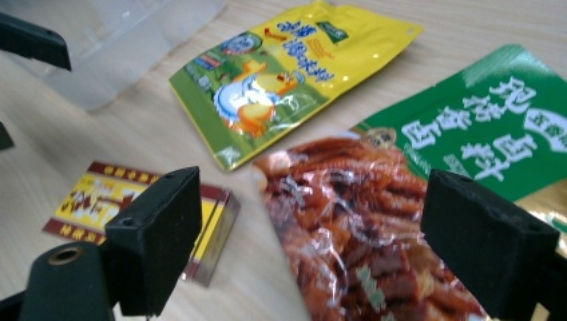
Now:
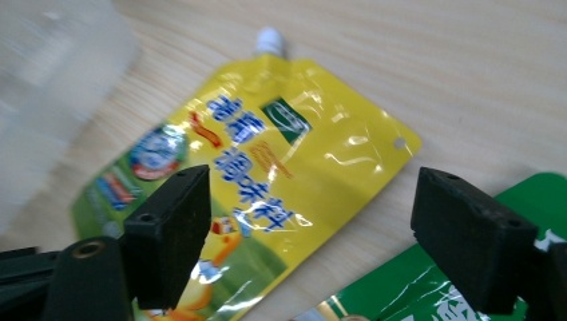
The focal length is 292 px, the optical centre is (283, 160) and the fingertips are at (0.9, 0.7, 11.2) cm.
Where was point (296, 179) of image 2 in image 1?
[337, 59]
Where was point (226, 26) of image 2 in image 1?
out of view
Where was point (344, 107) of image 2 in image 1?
[371, 25]
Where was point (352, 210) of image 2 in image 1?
[374, 69]
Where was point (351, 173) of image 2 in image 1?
[375, 51]
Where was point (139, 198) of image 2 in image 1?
[227, 63]
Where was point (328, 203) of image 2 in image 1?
[358, 68]
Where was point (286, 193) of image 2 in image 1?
[330, 65]
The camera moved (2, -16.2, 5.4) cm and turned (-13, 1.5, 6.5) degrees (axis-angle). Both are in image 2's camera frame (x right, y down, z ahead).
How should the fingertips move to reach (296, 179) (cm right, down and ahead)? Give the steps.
In image 1: (337, 59)
Lens distortion: small
With the camera's turn undone = (337, 59) rotated by (13, -1.5, -6.5) degrees = (318, -28)
Disparity in y = -28 - 179 = -207 px
Pixels from centre = -28 - 160 = -188 px
Depth = (focal length * move down - pixels from centre * move ahead) / disparity = (292 * (-16.2) - (-188) * 5.4) / (-207) = (-4730.4 - (-1015.2)) / (-207) = -3715.2 / (-207) = 17.9 cm
Right of the camera = (x - centre x) * depth / focal length = (296 - 283) * 17.9 / 292 = 0.8 cm
Down from the camera = (y - centre y) * depth / focal length = (179 - 160) * 17.9 / 292 = 1.2 cm
Offset = (right, down, depth) - fingertips = (0.8, 1.2, 17.9) - (0.9, 0.7, 11.2) = (-0.1, 0.5, 6.7) cm
Between the fingers? no
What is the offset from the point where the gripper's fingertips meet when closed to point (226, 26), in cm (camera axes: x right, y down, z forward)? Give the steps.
In image 1: out of view, so can't triangulate
Depth: about 24.8 cm
Right of the camera = (x - centre x) * depth / focal length = (226 - 283) * 24.8 / 292 = -4.8 cm
Down from the camera = (y - centre y) * depth / focal length = (26 - 160) * 24.8 / 292 = -11.4 cm
Offset = (right, down, depth) - fingertips = (-4.8, -11.4, 24.8) - (0.9, 0.7, 11.2) = (-5.7, -12.1, 13.6) cm
Between the fingers? no
